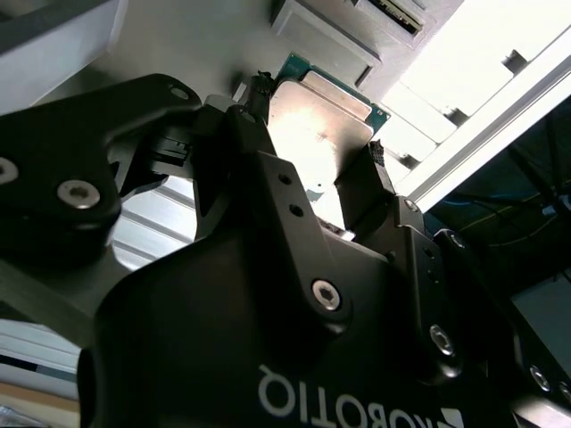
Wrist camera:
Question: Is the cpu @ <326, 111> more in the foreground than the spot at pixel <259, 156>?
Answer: Nope

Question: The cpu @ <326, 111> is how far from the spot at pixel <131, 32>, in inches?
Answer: ~4.7 inches

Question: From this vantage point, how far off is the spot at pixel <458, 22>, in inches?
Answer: ~7.3 inches

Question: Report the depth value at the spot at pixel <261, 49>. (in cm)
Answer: ~19.1 centimetres

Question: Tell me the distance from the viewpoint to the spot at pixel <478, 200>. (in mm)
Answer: ~1213 millimetres

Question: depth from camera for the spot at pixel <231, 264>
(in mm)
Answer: ~75 millimetres

